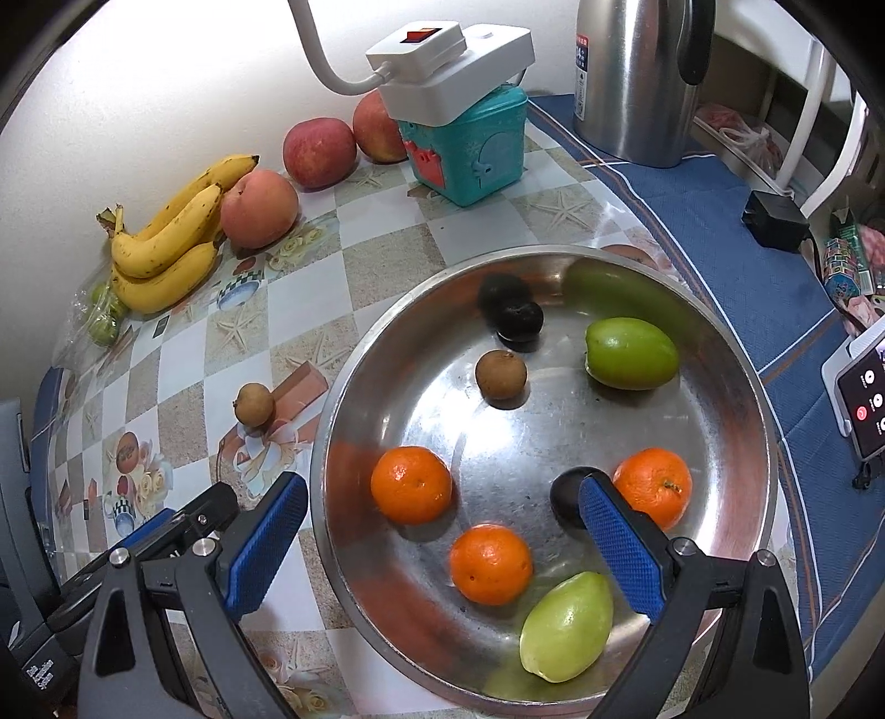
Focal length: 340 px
Q: Determine the distance from the bowl located at (324,459) to the teal toy box located at (470,155). Use mm. Digits only.
A: 201
Q: Say the depth of the bowl. Use mm. Digits only.
A: 146
Q: Is the width of the longan above 58 millimetres? Yes or no?
A: No.
